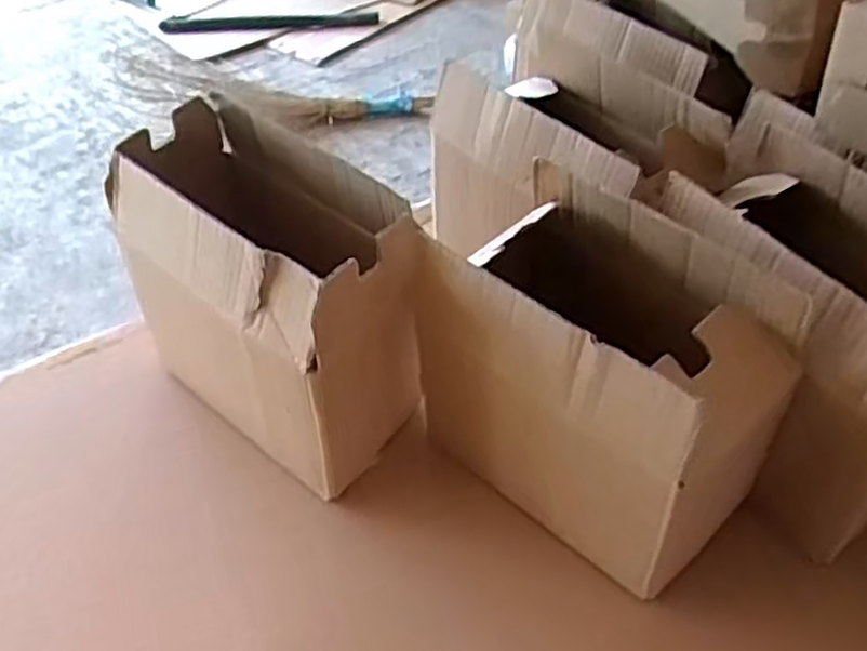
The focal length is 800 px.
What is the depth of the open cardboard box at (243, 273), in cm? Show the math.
Edge pixels: (114, 149), (419, 402)
Physical span ≈ 32.1 cm
Apparent span = √((419 - 114)² + (402 - 149)²) = 396 px
Depth = focal length × physical span / apparent span = 800 × 32.1 / 396 = 64.8 cm
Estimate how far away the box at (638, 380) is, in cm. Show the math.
Edge pixels: (421, 255), (766, 453)
Physical span ≈ 29.1 cm
Apparent span = √((766 - 421)² + (453 - 255)²) = 398 px
Depth = focal length × physical span / apparent span = 800 × 29.1 / 398 = 58.5 cm
